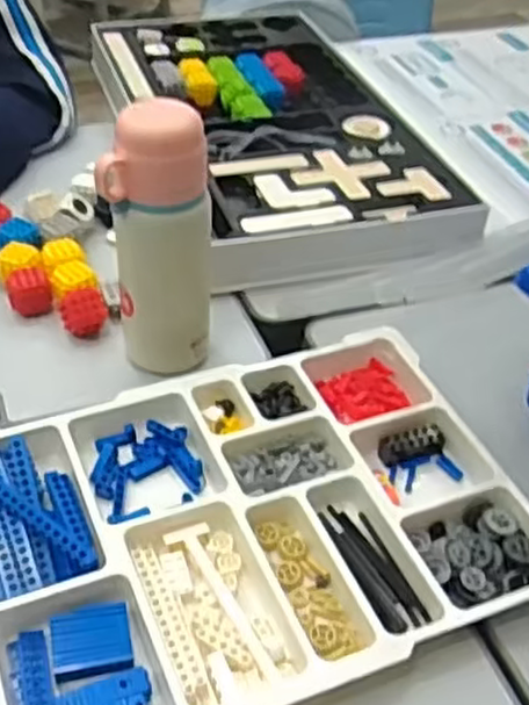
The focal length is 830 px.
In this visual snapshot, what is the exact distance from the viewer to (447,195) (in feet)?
2.72

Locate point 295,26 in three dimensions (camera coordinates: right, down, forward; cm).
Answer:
(3.9, -42.4, 113.0)

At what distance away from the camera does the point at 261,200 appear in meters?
0.81

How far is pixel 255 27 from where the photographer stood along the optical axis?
1117mm

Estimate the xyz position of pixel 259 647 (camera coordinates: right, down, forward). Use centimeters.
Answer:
(-0.3, 17.9, 49.0)

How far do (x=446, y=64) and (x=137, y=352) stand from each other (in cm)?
71.8

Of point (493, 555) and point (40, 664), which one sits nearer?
point (40, 664)

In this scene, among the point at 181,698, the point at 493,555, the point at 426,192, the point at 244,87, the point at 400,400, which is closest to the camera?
the point at 181,698

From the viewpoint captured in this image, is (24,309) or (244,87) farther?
(244,87)

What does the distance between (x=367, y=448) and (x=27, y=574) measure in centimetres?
26.0

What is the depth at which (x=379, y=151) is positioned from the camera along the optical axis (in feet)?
2.94

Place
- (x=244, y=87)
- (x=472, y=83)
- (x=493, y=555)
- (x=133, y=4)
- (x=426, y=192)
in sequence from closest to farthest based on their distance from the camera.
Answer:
(x=493, y=555) < (x=426, y=192) < (x=244, y=87) < (x=472, y=83) < (x=133, y=4)

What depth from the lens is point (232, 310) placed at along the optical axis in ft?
2.46

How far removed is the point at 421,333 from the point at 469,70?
594 mm

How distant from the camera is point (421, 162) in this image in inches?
34.50

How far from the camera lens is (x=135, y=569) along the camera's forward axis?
1.676 feet

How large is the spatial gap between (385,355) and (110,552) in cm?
28.7

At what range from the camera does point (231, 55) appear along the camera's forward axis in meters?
1.06

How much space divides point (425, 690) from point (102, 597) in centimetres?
20.4

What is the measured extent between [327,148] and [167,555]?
51.8 cm

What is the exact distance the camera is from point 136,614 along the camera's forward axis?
490mm

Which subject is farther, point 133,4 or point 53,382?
point 133,4

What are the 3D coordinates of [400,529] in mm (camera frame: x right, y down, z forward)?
(90, 117, 543)
